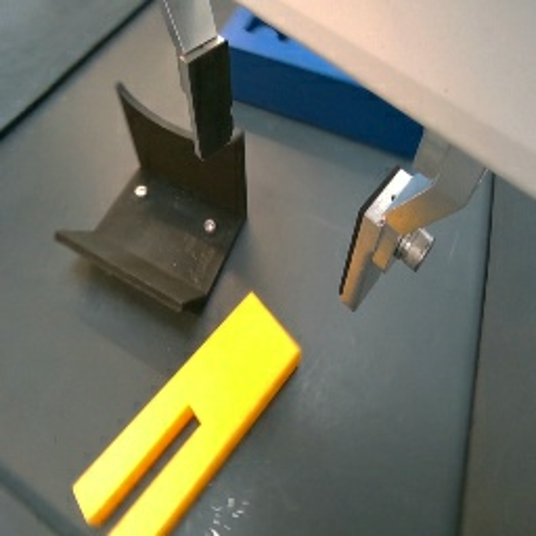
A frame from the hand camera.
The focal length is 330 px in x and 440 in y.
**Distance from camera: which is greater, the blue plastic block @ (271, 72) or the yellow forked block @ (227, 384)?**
the blue plastic block

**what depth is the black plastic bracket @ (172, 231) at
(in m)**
0.294m

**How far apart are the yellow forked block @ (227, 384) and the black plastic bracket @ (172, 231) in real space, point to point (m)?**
0.124m

